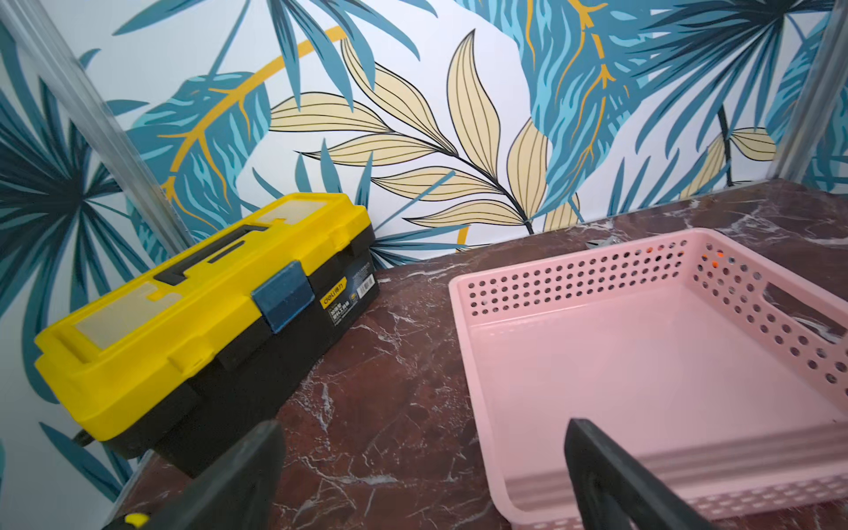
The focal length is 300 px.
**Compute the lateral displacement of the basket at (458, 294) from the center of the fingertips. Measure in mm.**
43 right

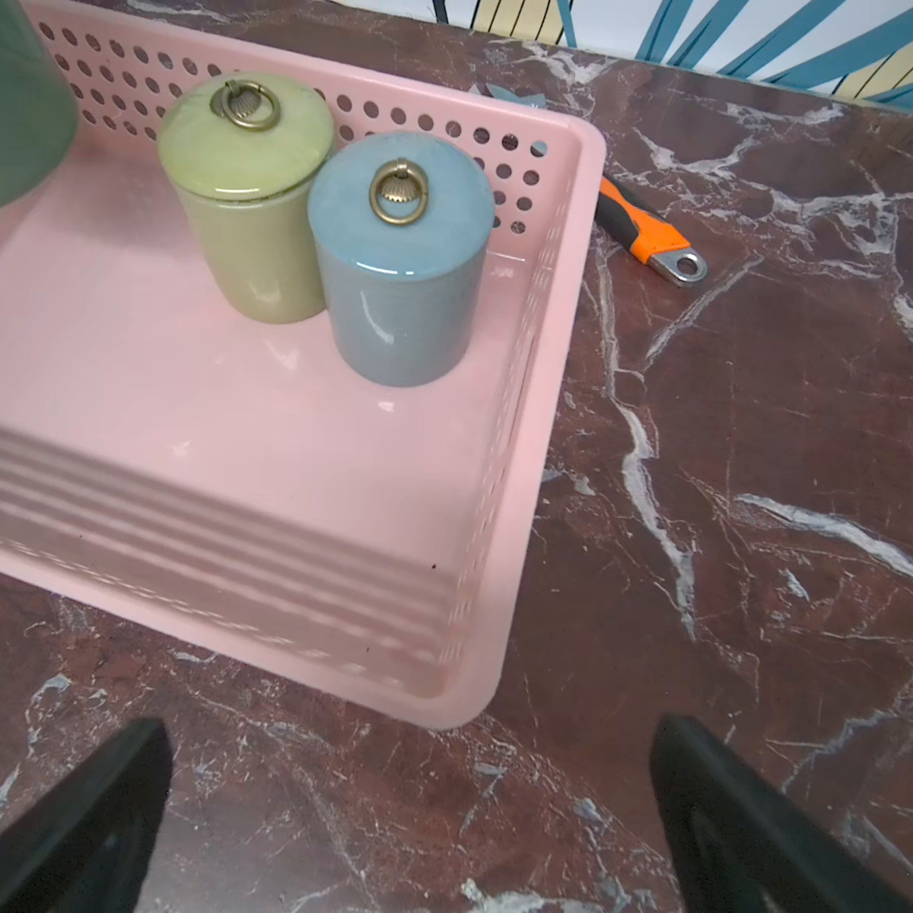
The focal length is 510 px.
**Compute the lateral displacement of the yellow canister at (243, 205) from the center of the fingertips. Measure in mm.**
74 left

